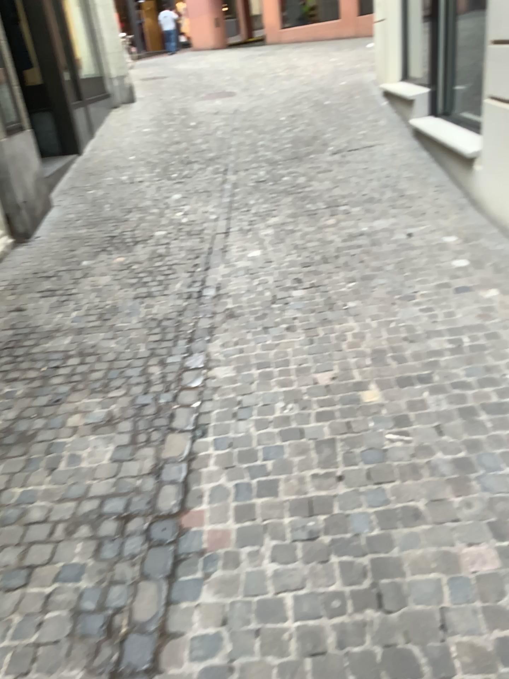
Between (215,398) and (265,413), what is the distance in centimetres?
31

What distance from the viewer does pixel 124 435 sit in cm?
263

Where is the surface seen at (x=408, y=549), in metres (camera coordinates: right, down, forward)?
(0.51, 0.71, 1.83)

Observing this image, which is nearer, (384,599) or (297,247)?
(384,599)

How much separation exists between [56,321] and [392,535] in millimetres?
2845

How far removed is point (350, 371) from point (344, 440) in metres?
0.54

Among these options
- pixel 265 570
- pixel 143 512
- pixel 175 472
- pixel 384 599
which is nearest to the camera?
pixel 384 599

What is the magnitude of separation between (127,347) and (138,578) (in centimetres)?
175

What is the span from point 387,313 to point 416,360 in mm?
565

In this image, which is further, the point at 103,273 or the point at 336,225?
the point at 336,225

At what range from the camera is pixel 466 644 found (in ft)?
4.99

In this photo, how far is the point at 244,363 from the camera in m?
3.07

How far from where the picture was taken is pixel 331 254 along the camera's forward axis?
4.30 metres

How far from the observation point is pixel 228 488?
2.22 metres

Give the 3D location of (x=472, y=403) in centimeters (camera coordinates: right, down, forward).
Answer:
(95, 31, 243)

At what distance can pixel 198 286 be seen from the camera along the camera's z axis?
412cm

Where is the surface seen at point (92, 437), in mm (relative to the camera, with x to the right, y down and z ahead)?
(-761, 500, 2645)

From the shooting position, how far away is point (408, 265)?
12.8ft

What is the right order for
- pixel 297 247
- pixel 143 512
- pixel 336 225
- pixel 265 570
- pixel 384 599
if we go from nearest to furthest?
1. pixel 384 599
2. pixel 265 570
3. pixel 143 512
4. pixel 297 247
5. pixel 336 225

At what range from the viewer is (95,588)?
73.9 inches

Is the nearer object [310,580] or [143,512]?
[310,580]

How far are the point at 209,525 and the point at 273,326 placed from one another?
156 cm

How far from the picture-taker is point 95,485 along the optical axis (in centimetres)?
234
